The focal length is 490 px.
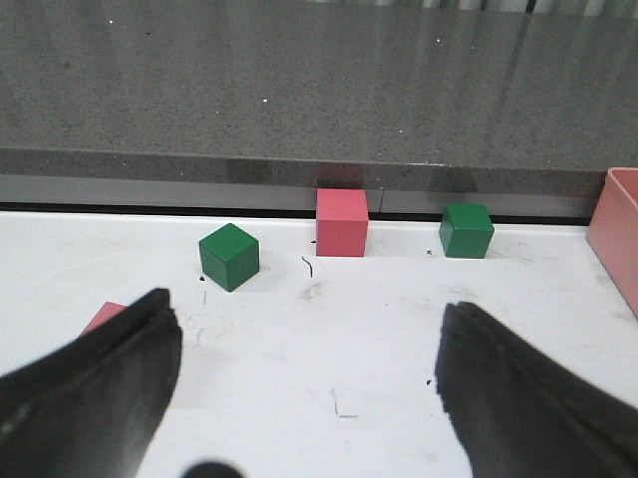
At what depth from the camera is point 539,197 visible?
63.3 cm

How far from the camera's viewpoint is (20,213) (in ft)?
2.086

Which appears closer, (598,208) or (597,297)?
(597,297)

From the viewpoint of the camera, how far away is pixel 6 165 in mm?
600

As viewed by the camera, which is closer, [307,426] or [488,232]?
[307,426]

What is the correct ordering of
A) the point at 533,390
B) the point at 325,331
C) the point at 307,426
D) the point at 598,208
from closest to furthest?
the point at 533,390
the point at 307,426
the point at 325,331
the point at 598,208

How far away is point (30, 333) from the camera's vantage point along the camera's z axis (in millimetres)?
498

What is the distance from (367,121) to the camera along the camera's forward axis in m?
0.668

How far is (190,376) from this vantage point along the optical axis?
46.7cm

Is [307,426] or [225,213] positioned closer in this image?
[307,426]

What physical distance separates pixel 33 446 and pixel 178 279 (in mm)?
512

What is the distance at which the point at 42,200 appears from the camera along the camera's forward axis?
25.24 inches

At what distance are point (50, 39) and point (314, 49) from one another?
447 millimetres

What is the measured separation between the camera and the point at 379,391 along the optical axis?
1.523 ft

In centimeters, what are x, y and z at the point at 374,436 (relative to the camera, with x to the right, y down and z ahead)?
(4.8, 19.3, 43.1)

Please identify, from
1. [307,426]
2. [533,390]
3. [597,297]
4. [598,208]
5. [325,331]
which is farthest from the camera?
[598,208]

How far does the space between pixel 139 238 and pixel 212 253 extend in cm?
13.6

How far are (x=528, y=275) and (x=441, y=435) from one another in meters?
0.246

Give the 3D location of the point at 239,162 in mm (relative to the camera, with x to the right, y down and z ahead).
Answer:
(-97, -66, 595)

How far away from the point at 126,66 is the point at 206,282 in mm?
411

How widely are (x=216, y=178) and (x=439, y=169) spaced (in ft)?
0.905

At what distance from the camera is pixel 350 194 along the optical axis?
597mm

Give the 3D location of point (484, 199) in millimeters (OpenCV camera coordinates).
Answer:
(214, -22, 635)
